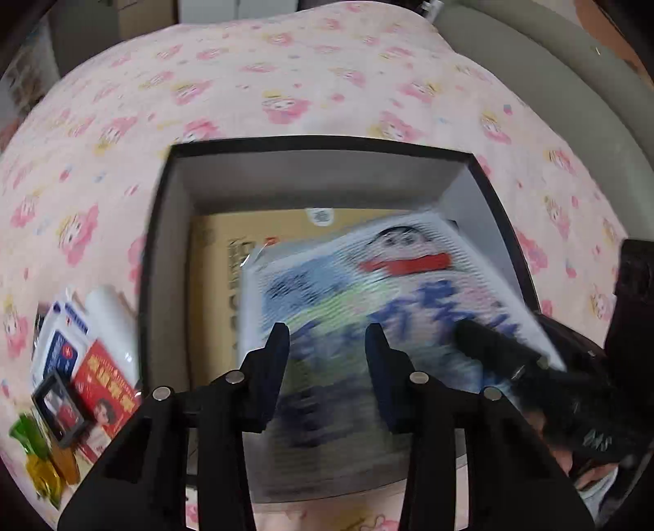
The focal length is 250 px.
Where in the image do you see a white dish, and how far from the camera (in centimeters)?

I'd need a view that shows the white dish, and this one doesn't.

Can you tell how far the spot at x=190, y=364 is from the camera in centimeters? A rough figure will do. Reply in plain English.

The photo places the spot at x=190, y=364 at a depth of 18 cm.

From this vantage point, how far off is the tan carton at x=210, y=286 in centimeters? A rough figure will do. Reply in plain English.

From the viewpoint of this photo, the tan carton at x=210, y=286 is 20 cm away.

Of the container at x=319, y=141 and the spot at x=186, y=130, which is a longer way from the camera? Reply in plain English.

Comparing how far the container at x=319, y=141 and the spot at x=186, y=130 are from the camera, the farther is the spot at x=186, y=130.

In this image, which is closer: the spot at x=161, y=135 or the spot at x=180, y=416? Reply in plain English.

Between the spot at x=161, y=135 and the spot at x=180, y=416, the one closer to the camera is the spot at x=180, y=416.

